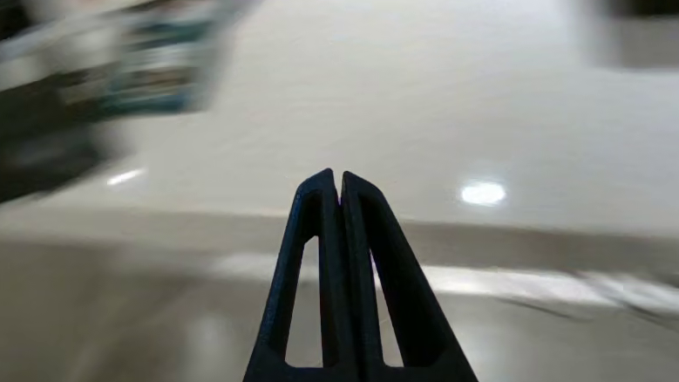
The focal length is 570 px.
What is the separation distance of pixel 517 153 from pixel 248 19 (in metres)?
0.238

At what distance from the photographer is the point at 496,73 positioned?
0.387 m

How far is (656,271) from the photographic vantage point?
29.2 centimetres

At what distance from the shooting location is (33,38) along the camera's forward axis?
1.395 ft

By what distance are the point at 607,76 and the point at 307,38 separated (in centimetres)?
20.3

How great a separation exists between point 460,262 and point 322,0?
26.7cm

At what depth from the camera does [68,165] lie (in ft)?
1.051

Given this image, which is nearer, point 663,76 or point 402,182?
point 402,182

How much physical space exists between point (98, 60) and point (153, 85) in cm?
5.4

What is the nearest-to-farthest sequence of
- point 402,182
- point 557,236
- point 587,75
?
1. point 557,236
2. point 402,182
3. point 587,75

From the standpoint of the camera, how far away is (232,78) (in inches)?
15.57

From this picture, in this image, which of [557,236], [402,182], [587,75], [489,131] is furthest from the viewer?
[587,75]

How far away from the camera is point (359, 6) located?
1.505 feet

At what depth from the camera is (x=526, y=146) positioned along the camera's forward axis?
33.8 cm

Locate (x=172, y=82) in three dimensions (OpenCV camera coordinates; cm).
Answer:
(-11.5, -7.4, 38.6)

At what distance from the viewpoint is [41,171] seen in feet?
1.035

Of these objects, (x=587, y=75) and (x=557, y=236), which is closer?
(x=557, y=236)

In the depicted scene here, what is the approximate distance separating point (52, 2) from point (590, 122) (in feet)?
1.399

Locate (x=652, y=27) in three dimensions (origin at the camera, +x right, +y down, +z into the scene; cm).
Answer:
(21.2, -11.0, 41.1)

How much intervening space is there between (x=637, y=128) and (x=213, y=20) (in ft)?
1.014

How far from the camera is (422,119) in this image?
0.358 meters

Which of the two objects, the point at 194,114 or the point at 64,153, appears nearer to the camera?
the point at 64,153

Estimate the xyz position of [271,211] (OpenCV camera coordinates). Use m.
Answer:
(-0.036, 0.011, 0.301)
